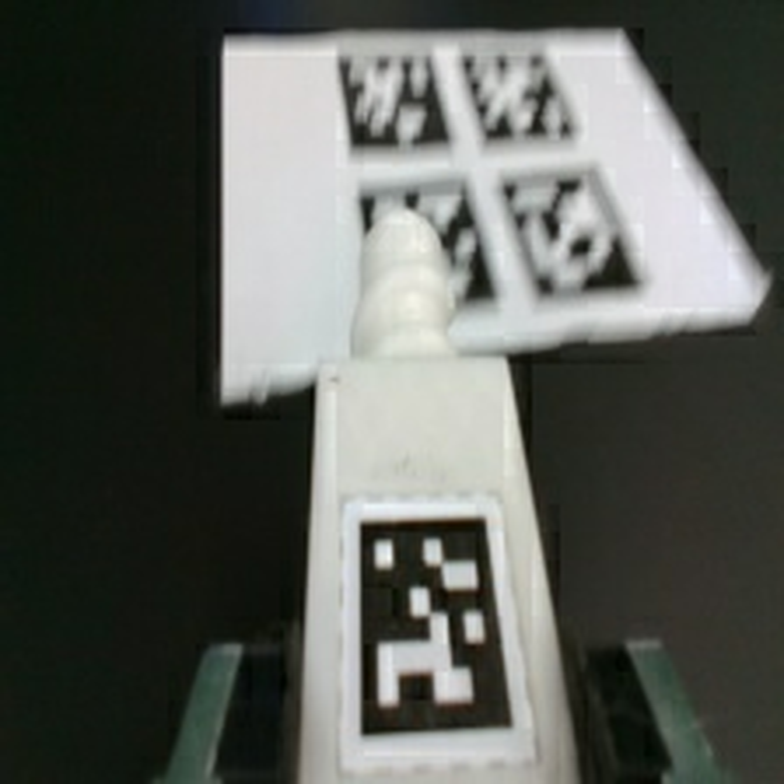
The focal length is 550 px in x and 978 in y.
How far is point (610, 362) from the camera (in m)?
0.20
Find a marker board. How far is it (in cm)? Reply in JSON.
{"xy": [299, 211], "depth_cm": 21.5}
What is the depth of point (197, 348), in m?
0.18
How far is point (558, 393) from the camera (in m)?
0.19
